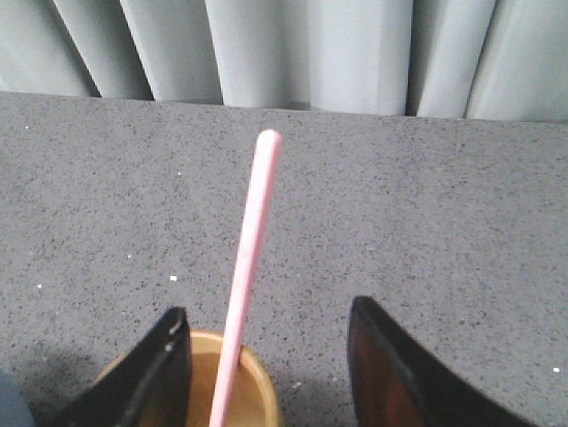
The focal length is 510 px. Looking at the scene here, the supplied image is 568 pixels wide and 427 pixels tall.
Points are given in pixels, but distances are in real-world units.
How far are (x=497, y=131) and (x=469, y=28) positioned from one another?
0.328ft

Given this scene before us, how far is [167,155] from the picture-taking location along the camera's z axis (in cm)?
48.9

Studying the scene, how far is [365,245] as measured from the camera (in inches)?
15.64

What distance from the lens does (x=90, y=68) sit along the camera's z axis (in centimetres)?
54.4

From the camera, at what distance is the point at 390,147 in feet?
1.52

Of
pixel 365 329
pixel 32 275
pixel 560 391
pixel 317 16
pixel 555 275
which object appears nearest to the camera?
pixel 365 329

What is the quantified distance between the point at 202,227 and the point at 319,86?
19.6 cm

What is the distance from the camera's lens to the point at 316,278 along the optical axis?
1.253 ft

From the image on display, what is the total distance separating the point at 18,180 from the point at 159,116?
0.15m

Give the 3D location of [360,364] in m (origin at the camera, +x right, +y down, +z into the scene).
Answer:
(0.015, 0.030, 0.102)

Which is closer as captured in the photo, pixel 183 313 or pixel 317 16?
pixel 183 313

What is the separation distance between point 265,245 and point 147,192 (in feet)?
0.42

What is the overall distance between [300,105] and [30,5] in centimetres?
29.0

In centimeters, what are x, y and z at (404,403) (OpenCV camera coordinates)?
(1.8, 2.8, 7.6)

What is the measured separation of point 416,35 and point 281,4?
0.416 ft

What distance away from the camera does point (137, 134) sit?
1.684 feet

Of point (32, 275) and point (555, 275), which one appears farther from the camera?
point (32, 275)

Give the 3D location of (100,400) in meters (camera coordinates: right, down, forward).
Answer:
(-0.027, 0.028, 0.075)

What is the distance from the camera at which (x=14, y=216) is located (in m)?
0.46

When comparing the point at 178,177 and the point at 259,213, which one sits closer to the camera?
the point at 259,213

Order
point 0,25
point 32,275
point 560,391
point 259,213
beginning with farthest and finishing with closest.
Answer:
point 0,25
point 32,275
point 560,391
point 259,213

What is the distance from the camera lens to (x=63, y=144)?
0.52 meters

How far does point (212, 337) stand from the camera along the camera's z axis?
0.713ft
